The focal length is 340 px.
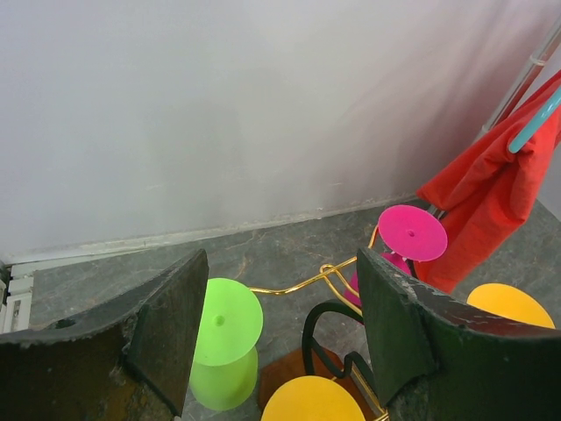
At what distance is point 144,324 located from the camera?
0.081 metres

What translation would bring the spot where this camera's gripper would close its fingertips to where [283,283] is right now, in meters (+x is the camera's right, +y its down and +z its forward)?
(-0.002, 0.111, 0.458)

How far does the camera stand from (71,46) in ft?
1.170

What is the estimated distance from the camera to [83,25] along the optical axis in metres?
0.345

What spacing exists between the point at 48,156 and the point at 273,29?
33.1 centimetres

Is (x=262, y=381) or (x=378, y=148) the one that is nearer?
(x=262, y=381)

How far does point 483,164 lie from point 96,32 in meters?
0.467

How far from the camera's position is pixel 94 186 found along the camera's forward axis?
0.499 meters

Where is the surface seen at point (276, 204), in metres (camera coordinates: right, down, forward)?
(-0.018, -0.010, 0.655)

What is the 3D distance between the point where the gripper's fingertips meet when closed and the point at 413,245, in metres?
0.267

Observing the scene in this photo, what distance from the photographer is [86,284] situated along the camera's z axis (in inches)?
21.90

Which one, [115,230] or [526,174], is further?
[115,230]

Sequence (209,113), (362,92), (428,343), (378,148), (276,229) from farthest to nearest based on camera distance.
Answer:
(276,229)
(378,148)
(362,92)
(209,113)
(428,343)

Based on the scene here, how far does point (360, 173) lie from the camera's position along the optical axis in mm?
662

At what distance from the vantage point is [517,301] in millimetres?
327

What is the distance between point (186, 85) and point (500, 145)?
38.4 centimetres

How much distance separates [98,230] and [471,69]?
67.1cm

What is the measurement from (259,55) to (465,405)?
1.414 ft

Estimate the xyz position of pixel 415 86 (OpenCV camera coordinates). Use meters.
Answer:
(0.205, -0.196, 0.540)

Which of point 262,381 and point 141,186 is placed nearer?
point 262,381

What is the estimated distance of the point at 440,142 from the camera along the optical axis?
673 mm

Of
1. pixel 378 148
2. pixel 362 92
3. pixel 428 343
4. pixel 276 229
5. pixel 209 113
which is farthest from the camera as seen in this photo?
pixel 276 229

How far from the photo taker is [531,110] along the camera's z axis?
1.372 feet

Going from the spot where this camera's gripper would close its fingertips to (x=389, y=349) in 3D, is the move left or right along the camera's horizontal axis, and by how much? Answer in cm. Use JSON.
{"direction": "right", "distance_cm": 3.3}

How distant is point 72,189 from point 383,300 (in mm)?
520

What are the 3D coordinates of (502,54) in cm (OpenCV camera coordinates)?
(35.4, -25.3, 55.2)

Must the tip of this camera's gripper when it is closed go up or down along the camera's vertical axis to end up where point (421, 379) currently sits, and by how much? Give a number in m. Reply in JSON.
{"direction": "down", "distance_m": 0.020}
